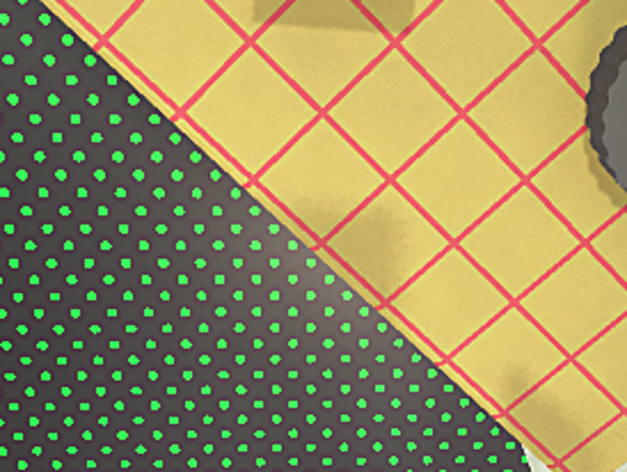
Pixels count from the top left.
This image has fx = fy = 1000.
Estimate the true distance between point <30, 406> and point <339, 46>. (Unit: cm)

about 108.1 cm

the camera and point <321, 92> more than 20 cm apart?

yes

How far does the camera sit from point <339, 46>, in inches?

about 10.1 in

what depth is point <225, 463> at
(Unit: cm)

about 128.0 cm

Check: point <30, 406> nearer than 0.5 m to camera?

no

